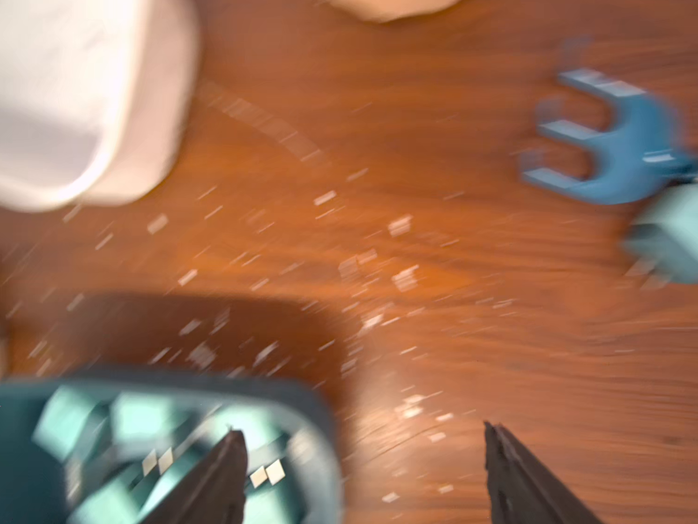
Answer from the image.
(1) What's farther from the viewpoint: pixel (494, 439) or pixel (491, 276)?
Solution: pixel (491, 276)
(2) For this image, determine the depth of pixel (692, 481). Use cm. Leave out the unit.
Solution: 21.9
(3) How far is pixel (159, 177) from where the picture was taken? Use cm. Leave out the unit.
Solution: 22.9
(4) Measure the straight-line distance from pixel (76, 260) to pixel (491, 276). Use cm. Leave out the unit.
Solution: 32.0
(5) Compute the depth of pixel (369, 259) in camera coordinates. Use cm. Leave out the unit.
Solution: 23.3
